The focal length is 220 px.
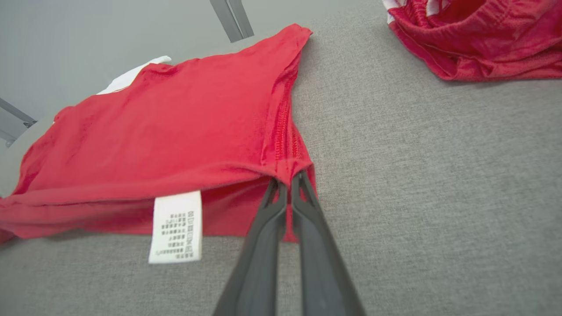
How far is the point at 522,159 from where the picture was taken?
129 millimetres

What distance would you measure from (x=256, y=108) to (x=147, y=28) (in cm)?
61.7

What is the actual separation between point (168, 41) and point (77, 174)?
1.791 ft

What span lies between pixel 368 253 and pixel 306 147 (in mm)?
88

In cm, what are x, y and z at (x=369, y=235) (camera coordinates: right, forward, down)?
(5.5, 13.3, 4.8)

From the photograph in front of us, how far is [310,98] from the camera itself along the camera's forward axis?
209 millimetres

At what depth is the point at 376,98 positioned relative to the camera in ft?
0.614

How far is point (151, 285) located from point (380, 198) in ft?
0.579

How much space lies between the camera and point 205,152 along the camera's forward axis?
20.3 centimetres

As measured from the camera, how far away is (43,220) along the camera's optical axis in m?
0.193

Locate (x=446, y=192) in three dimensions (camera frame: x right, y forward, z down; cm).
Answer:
(10.3, 13.3, 2.2)

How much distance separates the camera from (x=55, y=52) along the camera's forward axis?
65.4 centimetres

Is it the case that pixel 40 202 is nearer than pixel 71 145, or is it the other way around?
pixel 40 202

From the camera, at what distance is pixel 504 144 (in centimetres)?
13.7

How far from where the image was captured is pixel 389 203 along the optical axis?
13.9 centimetres

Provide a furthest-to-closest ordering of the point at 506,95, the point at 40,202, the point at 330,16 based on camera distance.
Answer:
the point at 330,16 > the point at 40,202 > the point at 506,95

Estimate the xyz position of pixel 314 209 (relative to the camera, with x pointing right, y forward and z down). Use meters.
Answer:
(0.012, 0.078, 0.019)

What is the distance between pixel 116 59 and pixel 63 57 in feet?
0.585

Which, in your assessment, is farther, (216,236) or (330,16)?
(330,16)

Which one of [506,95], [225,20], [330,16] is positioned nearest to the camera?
[506,95]

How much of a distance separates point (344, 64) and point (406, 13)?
7.3 centimetres

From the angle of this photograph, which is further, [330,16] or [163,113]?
[330,16]

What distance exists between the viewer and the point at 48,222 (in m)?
0.194
